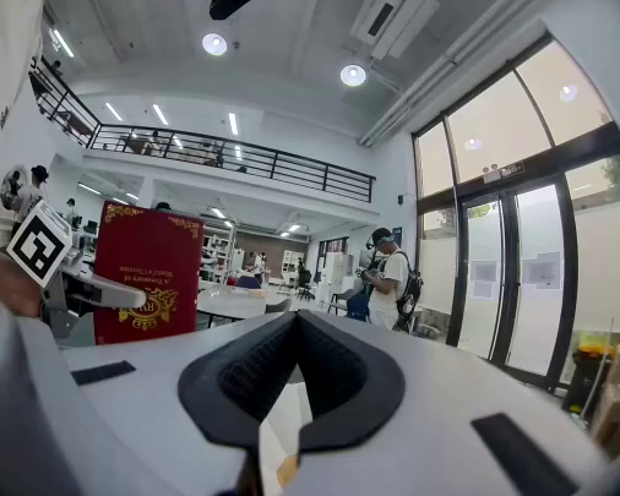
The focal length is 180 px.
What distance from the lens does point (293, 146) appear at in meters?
4.217

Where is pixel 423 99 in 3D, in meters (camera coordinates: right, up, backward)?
(2.423, 2.958, -2.781)

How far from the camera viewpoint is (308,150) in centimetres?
430.5

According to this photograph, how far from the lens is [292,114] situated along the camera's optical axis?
404.2 centimetres

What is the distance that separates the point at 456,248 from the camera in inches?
102.33

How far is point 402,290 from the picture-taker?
168.3cm

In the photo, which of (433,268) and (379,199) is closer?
(433,268)

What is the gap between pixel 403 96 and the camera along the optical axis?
2843mm

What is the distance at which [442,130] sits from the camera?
2.862 metres

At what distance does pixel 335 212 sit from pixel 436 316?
2.874 meters

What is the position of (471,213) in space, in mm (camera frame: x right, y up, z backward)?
(2562, 456, -2407)

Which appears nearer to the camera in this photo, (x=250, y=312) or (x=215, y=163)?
(x=250, y=312)

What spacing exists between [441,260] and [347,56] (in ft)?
15.653

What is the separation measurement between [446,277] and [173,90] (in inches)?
301.55

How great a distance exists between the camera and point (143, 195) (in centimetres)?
299.8

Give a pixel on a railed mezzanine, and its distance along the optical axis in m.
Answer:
(235, 161), 3.842 m

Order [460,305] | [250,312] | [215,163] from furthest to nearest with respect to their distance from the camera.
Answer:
[215,163] > [460,305] > [250,312]

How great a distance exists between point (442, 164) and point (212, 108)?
6553 mm
